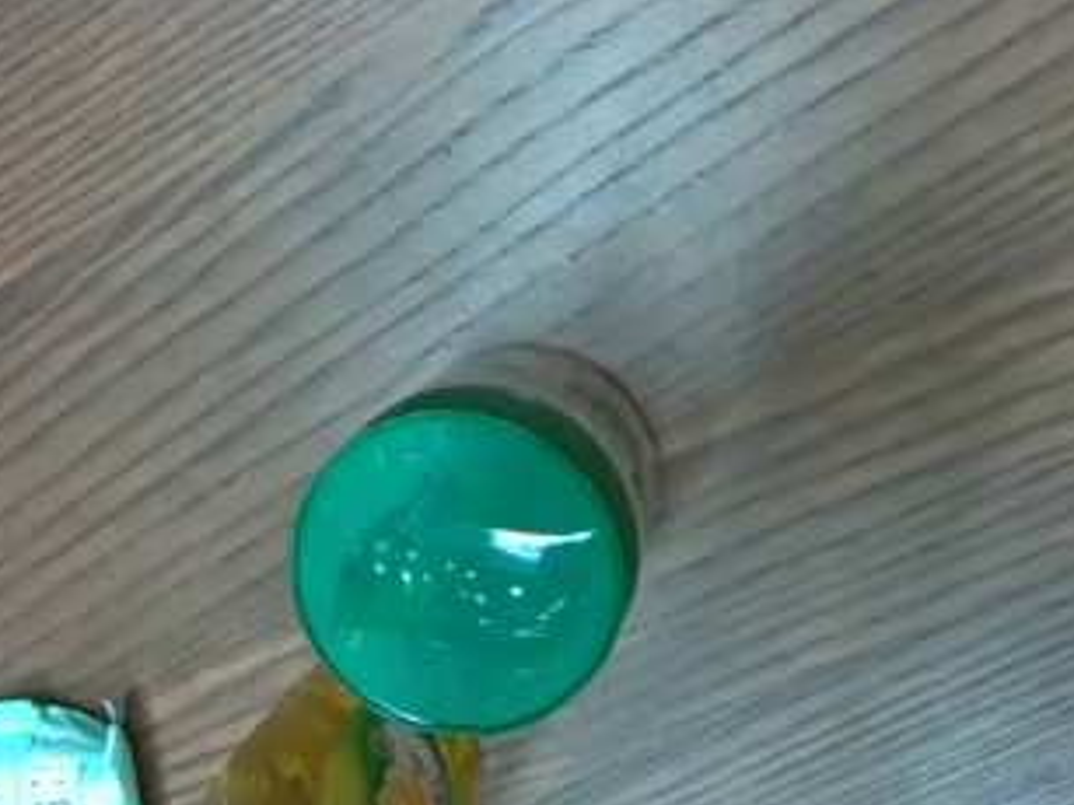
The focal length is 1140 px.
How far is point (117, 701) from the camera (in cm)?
32.4
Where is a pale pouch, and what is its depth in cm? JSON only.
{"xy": [43, 757], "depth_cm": 30.9}
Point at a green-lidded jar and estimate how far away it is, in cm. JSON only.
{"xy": [477, 505], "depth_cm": 20.9}
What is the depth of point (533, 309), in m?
0.29
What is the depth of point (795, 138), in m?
0.27
